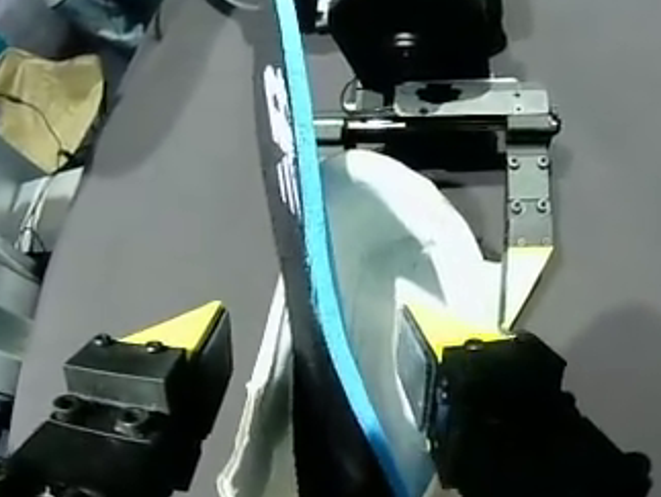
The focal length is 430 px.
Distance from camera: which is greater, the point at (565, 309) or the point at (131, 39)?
The point at (131, 39) is farther.

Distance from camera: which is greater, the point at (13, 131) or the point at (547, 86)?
The point at (13, 131) is farther.

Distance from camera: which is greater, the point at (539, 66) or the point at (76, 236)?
The point at (76, 236) is farther.

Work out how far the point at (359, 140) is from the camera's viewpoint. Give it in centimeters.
Looks like 22.3 cm.

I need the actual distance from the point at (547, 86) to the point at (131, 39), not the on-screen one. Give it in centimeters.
The distance is about 158.8 cm.

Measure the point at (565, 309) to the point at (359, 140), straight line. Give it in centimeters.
Around 14.0 cm, point to point.

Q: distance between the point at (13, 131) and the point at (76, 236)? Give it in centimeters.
roughly 105.8 cm

